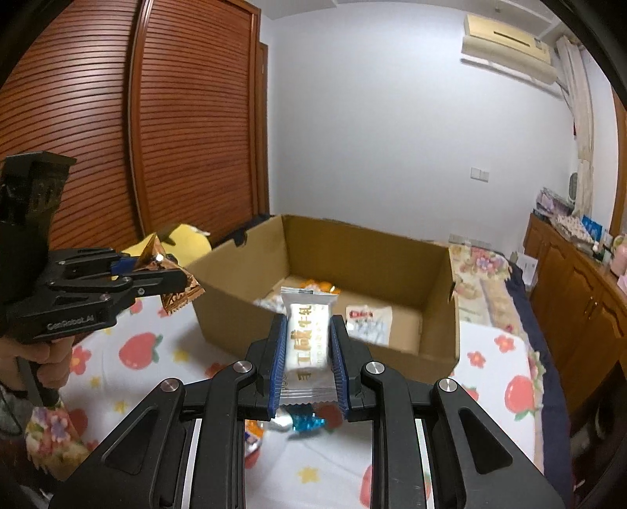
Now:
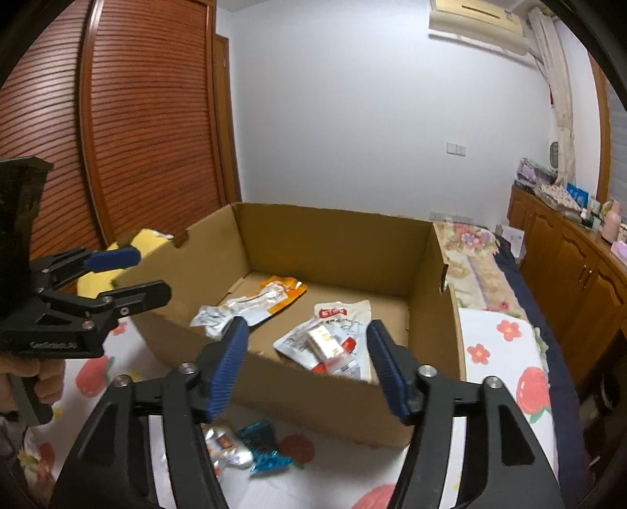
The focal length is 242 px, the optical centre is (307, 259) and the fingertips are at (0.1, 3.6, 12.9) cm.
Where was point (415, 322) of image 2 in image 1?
[426, 328]
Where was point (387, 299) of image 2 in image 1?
[405, 307]
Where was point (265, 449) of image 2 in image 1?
[304, 412]
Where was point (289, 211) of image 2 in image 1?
[330, 226]
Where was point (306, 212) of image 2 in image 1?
[343, 228]
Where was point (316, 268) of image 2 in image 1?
[348, 276]
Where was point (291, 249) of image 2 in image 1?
[330, 258]
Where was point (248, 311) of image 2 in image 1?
[291, 306]
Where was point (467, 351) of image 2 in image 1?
[466, 356]
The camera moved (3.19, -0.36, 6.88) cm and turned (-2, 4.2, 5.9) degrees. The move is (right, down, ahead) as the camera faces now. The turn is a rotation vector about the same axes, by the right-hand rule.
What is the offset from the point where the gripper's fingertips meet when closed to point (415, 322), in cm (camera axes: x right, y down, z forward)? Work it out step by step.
In image 1: (426, 328)
Lens distortion: large, but it mostly cancels out here
Without the rotation = (426, 328) rotated by (2, -4.2, -5.9) degrees = (410, 306)
Shift in y = 306 - 322 = -16 px
Pixels from centre = 306 - 259 = 47 px
Depth = (focal length * move down - pixels from centre * move ahead) / shift = (242 * (-0.36) - 47 * 6.88) / (-16) = (-87.12 - 323.36) / (-16) = -410.48 / (-16) = 25.7 cm
Right of the camera ≈ 12.7 cm
Down from the camera ≈ 7.4 cm
From the fingertips = (right, down, depth) - fingertips = (12.7, 7.4, 25.7) - (0.1, 3.6, 12.9) = (12.6, 3.8, 12.8) cm
If I closed now, would that point be between the fingertips? no
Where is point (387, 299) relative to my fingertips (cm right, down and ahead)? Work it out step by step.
In image 1: (405, 307)
Lens distortion: too large to triangulate
Depth ≈ 33.4 cm
Right of the camera ≈ 11.6 cm
Down from the camera ≈ 5.8 cm
From the fingertips = (right, down, depth) - fingertips = (11.6, 5.8, 33.4) - (0.1, 3.6, 12.9) = (11.5, 2.2, 20.5) cm
If I closed now, would that point be between the fingertips? no
